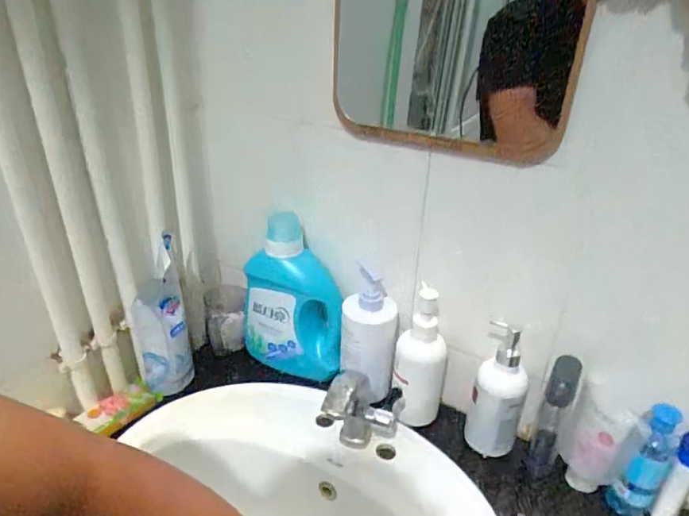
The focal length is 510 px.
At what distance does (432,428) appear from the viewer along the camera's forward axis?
0.776 m

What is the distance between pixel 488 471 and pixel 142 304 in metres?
0.556

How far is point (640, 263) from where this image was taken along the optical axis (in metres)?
0.610

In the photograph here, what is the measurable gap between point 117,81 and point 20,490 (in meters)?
0.701

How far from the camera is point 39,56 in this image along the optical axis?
0.607 meters

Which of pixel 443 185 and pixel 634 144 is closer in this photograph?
pixel 634 144

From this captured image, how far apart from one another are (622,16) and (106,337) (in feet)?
2.480

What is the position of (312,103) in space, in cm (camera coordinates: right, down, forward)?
(-3.7, -17.7, 58.4)

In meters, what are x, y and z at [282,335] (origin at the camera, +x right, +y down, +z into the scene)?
(-0.101, 0.126, 0.822)

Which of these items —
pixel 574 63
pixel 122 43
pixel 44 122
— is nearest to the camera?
pixel 574 63

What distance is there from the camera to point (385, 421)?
70.4 centimetres

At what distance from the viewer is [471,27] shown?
151.5 cm

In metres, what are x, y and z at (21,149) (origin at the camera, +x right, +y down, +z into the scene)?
(-0.404, -0.135, 0.617)

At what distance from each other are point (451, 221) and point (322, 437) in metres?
0.358

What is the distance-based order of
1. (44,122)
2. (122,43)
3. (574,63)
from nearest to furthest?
(574,63)
(44,122)
(122,43)

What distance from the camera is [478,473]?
73.9 centimetres

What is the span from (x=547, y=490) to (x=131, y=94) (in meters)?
0.853

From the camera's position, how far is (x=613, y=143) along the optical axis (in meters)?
0.547

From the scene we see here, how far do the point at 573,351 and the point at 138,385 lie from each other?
0.626m

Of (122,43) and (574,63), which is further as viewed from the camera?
(122,43)

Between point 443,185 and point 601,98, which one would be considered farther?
point 443,185

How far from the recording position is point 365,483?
0.688m

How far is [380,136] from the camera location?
0.666 metres
